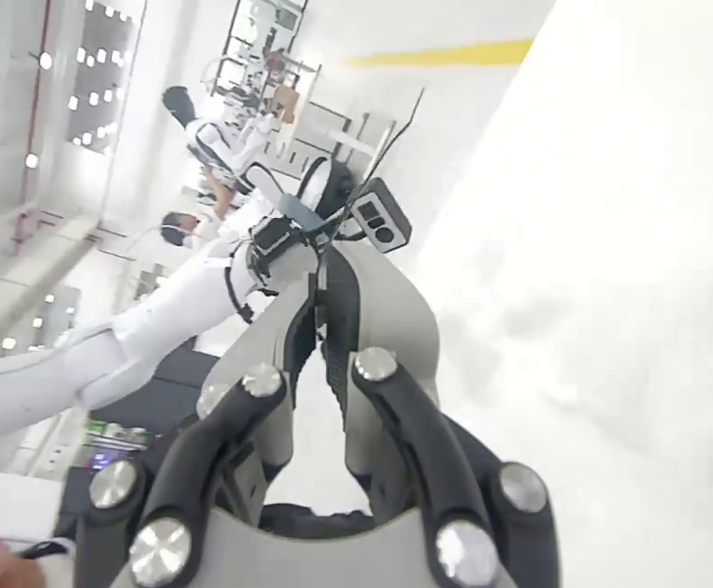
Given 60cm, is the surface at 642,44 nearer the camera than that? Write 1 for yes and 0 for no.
1

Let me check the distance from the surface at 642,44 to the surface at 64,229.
~747.8cm

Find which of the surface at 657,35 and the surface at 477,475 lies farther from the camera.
The surface at 657,35 lies farther out.

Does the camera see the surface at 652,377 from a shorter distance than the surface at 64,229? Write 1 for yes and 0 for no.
1

